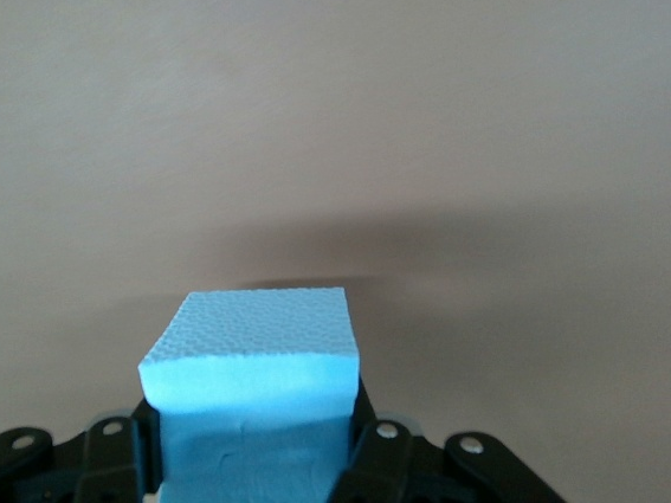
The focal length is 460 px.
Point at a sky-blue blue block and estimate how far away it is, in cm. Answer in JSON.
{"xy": [249, 378], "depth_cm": 11.5}
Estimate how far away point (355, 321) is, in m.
0.236
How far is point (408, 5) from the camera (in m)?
0.218
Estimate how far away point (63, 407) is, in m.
0.240
